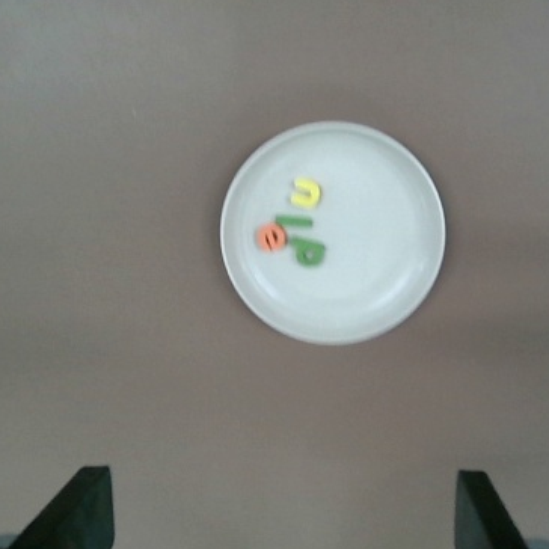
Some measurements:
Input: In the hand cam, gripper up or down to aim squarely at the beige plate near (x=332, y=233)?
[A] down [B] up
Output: B
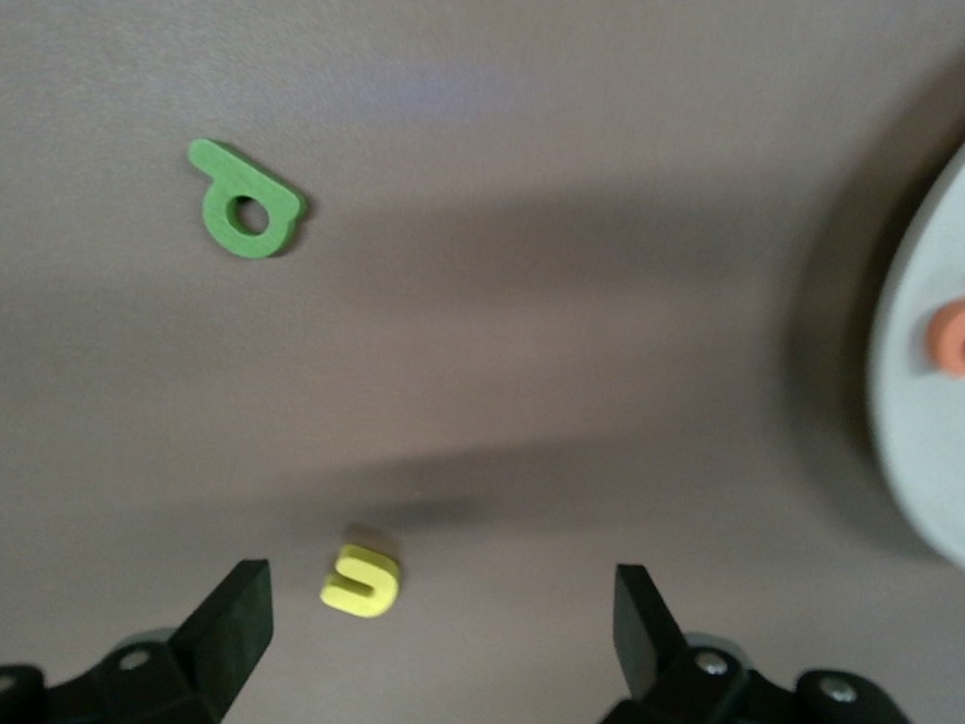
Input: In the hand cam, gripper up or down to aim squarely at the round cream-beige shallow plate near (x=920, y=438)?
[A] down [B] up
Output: B
